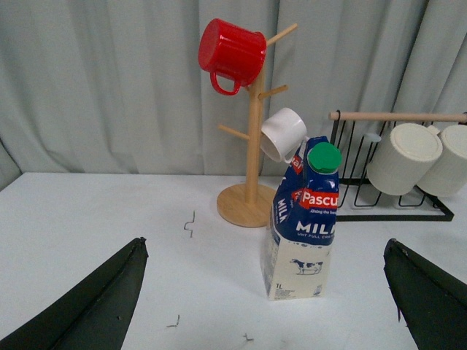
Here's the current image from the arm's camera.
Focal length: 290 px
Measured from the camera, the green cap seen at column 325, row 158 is 27.9cm away.
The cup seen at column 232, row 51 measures 9.2cm across.
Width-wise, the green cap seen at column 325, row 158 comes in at 3.0cm.
